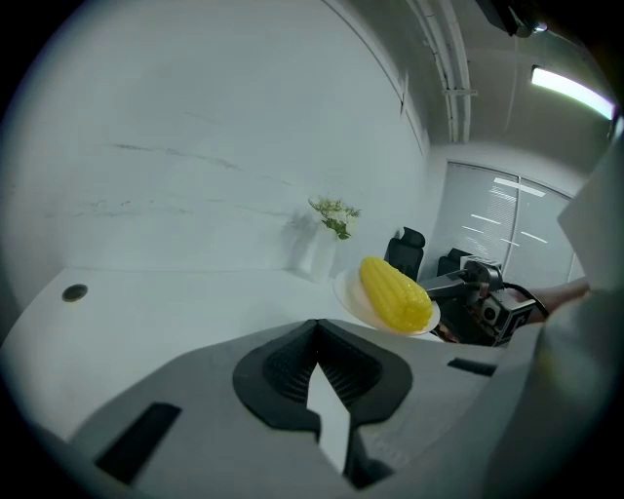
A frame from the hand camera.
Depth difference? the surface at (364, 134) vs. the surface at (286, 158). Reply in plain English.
21.2 cm behind.
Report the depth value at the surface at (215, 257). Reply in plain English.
Approximately 40.7 cm.
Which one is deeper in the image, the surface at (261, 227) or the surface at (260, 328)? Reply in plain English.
The surface at (261, 227) sits farther back.
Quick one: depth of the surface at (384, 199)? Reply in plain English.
It's about 101.7 cm away.
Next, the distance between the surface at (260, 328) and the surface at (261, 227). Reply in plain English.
It comes to 33.0 cm.
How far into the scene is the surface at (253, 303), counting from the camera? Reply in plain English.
That's 32.9 cm.
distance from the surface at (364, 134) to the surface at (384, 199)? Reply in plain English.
They're about 50.1 cm apart.
